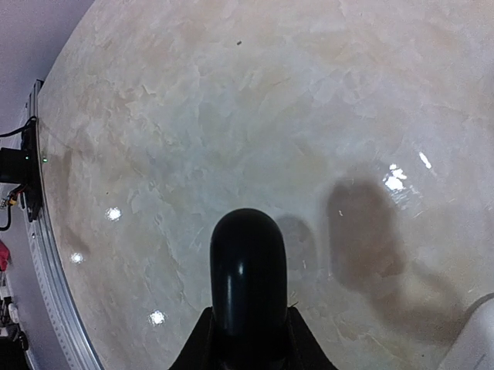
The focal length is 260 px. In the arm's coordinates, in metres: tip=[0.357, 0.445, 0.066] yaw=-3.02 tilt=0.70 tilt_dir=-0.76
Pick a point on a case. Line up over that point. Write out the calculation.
Case: pixel (248, 270)
Spot straight below the gripper: (298, 280)
Gap right in the picture ≈ 0.012 m (measured parallel to the ground, though from here the point appears left of the landing spot)
Gap up in the picture ≈ 0.027 m
Picture right, in the arm's axes = (cos(yaw), sin(yaw)) = (cos(-3.02), sin(-3.02)) = (-0.993, -0.121)
Picture up, in the arm's axes = (-sin(yaw), cos(yaw)) = (0.121, -0.993)
Move = gap right · picture right + gap up · picture up = 0.012 · (-0.993, -0.121) + 0.027 · (0.121, -0.993) = (-0.009, -0.028) m
Goal = tip + move = (0.357, 0.445) + (-0.009, -0.028) = (0.348, 0.417) m
Length of the move = √((-0.009)² + (-0.028)²) = 0.029 m
Lined up already (within 0.02 m)? 0.029 ≥ 0.02, so no
